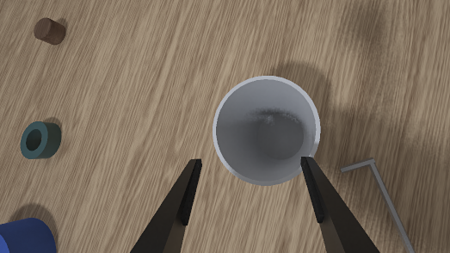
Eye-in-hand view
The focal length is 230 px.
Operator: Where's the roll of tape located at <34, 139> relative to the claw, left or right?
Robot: Left
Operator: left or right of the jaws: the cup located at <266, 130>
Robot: Right
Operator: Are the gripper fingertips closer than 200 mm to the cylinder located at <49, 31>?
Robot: Nope
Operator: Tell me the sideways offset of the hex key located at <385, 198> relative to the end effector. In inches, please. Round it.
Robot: Right 5 in
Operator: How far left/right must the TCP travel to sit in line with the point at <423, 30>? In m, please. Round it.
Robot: Right 0.18 m
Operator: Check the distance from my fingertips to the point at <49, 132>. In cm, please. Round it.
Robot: Roughly 35 cm
